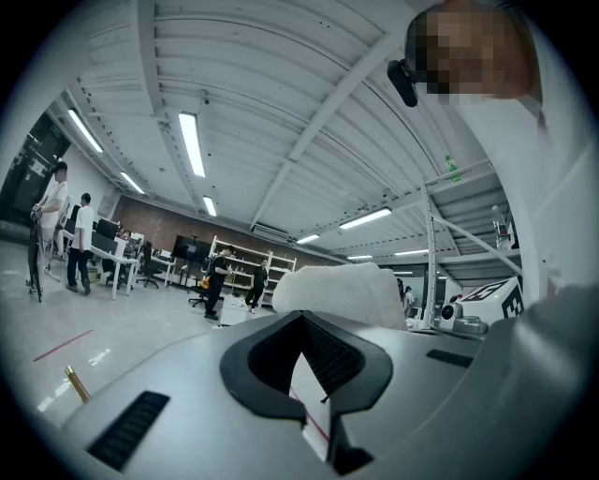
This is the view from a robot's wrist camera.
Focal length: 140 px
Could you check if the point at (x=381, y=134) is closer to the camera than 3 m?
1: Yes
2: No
1
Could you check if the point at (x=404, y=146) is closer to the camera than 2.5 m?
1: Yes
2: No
1
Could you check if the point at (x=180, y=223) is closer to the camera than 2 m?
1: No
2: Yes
1
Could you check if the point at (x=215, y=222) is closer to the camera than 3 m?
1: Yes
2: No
2
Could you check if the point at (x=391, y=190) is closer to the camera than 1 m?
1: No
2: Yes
1
